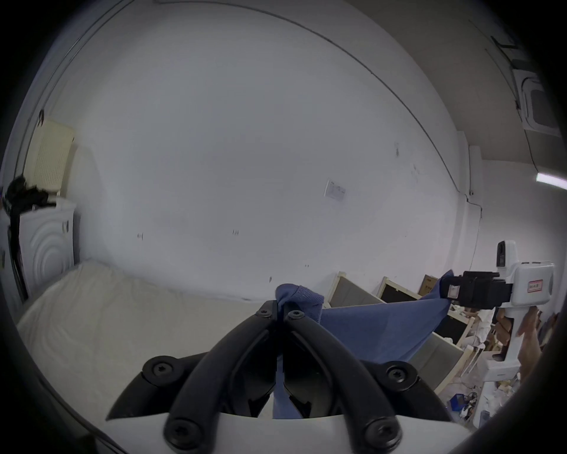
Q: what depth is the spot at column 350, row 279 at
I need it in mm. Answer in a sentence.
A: Seen from the camera, the spot at column 350, row 279 lies at a depth of 1532 mm.
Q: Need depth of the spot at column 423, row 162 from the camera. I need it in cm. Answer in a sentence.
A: The distance between the lens and the spot at column 423, row 162 is 183.0 cm.
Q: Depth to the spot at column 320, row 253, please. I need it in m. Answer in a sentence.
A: The depth of the spot at column 320, row 253 is 1.349 m.
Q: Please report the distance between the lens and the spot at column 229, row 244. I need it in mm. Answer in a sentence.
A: Measured from the camera, the spot at column 229, row 244 is 1076 mm away.
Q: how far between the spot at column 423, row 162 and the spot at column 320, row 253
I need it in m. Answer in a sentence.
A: Taking depth into account, the spot at column 423, row 162 and the spot at column 320, row 253 are 2.206 m apart.
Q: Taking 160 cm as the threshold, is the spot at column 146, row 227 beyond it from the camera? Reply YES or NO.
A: NO
